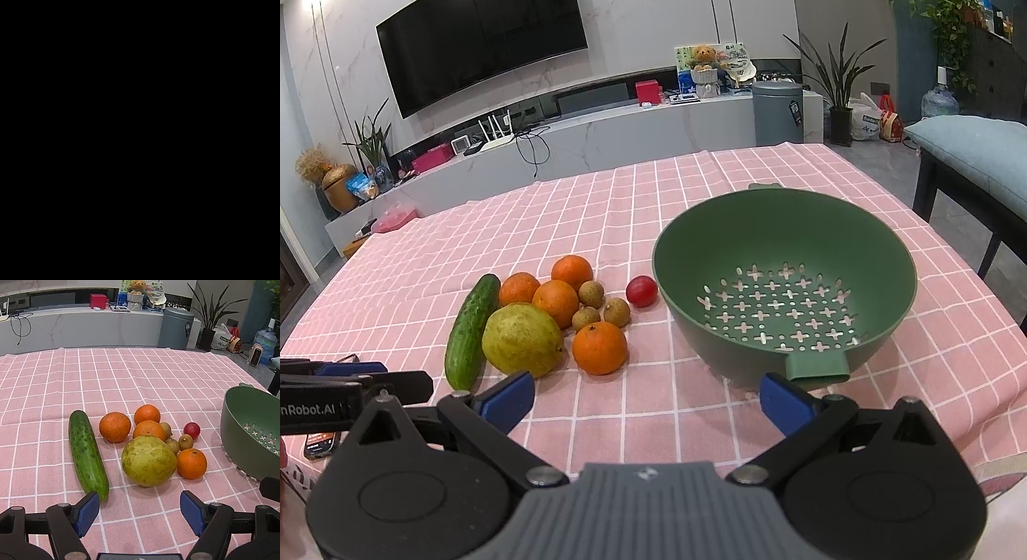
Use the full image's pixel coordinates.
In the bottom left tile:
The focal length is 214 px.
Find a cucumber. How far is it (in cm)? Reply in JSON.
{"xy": [87, 454], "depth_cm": 23.9}
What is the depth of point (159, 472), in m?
0.225
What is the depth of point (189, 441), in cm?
31.0
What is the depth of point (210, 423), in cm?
38.6
